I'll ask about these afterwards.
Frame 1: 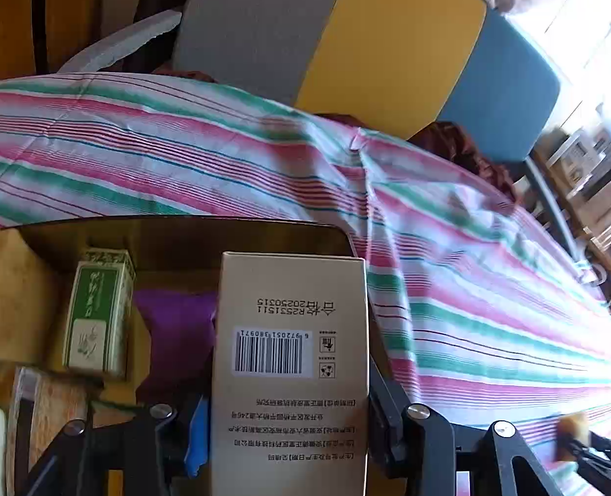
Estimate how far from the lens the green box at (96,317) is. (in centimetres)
12.5cm.
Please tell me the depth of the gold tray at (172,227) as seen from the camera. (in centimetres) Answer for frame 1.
15.3cm.
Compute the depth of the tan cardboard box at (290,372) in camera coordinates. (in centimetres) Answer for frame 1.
8.6cm.
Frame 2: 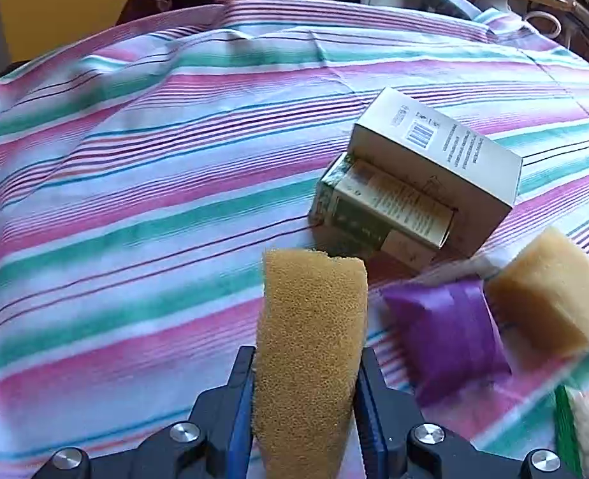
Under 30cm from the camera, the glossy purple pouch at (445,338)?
Yes.
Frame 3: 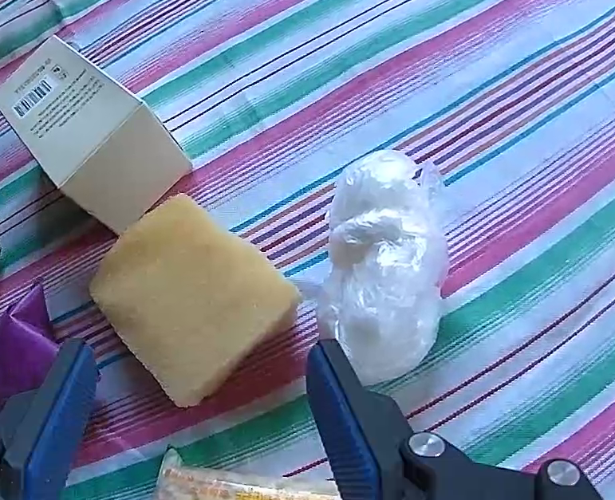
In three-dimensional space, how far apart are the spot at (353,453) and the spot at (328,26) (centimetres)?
21.9cm.
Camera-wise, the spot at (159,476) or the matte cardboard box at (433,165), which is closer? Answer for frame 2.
The spot at (159,476).
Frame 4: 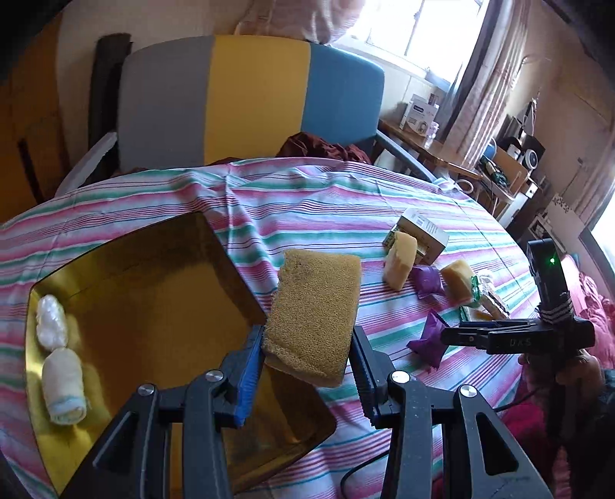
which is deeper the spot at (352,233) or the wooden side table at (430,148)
The wooden side table at (430,148).
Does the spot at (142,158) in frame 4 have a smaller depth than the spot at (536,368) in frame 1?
No.
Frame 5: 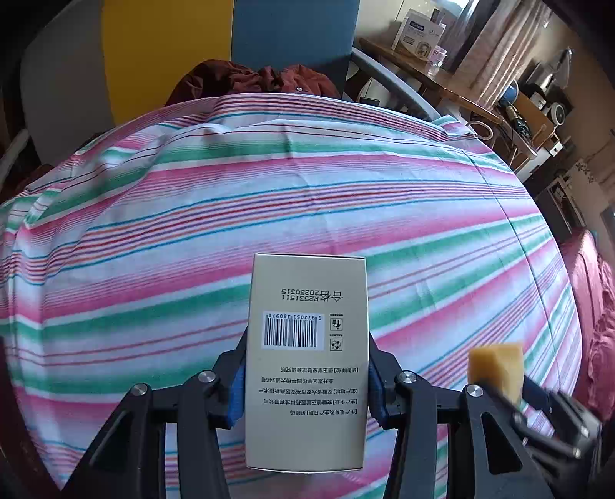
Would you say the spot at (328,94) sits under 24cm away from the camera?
No.
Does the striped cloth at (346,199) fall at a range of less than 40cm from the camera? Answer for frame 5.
Yes.
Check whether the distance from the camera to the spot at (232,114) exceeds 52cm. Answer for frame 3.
No.
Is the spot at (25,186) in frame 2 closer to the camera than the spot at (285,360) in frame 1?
No.
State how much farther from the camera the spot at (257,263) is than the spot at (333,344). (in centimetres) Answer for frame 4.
18.0cm.
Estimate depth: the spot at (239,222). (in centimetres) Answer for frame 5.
17.7cm.
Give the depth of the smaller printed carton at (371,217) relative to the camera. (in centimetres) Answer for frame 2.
19.5cm.
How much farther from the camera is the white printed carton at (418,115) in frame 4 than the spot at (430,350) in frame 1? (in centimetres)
75.1cm.
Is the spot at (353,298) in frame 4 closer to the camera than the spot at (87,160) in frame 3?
Yes.
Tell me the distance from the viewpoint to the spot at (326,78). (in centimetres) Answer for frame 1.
70.1cm.
